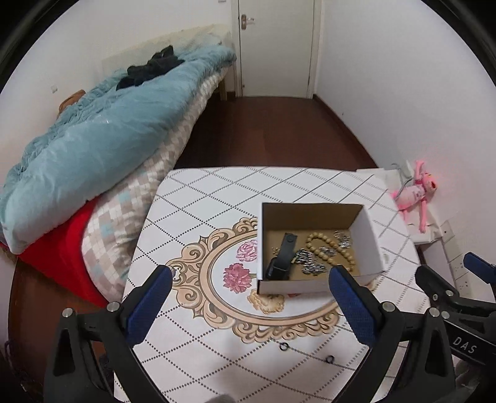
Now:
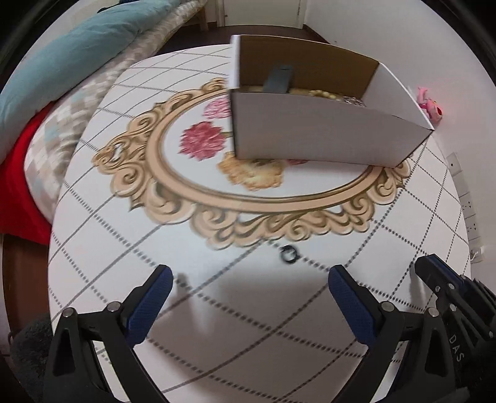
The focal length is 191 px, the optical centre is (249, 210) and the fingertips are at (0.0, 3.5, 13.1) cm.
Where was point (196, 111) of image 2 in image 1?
[231, 252]
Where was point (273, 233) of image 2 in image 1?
[276, 336]
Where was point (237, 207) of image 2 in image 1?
[257, 322]
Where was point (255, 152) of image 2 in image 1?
[269, 292]
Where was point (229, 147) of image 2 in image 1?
[254, 286]
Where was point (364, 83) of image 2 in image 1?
[350, 220]
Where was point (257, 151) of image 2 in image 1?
[270, 292]
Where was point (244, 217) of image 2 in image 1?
[261, 328]
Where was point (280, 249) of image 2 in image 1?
[279, 344]
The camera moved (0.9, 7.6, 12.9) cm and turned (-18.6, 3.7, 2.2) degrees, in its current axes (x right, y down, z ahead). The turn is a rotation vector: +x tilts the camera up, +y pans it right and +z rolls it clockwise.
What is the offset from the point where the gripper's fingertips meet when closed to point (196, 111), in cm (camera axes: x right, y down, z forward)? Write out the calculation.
In image 1: (231, 252)
Lens distortion: too large to triangulate
Depth by eye ≈ 18.0 cm
Right of the camera ≈ -5.7 cm
Down from the camera ≈ -10.7 cm
Offset = (right, down, depth) - fingertips = (-5.7, -10.7, 18.0) - (0.0, 3.5, 13.1) = (-5.7, -14.2, 4.9) cm
Between the fingers? no
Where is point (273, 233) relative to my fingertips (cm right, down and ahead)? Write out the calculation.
In image 1: (276, 336)
Lens distortion: too large to triangulate
Depth by eye ≈ 13.8 cm
Right of the camera = (x - centre x) * depth / focal length = (273 - 249) * 13.8 / 191 = 1.7 cm
Down from the camera = (y - centre y) * depth / focal length = (233 - 210) * 13.8 / 191 = 1.7 cm
Offset = (right, down, depth) - fingertips = (1.7, 1.7, 13.8) - (0.0, 3.5, 13.1) = (1.7, -1.8, 0.7) cm
Between the fingers? maybe
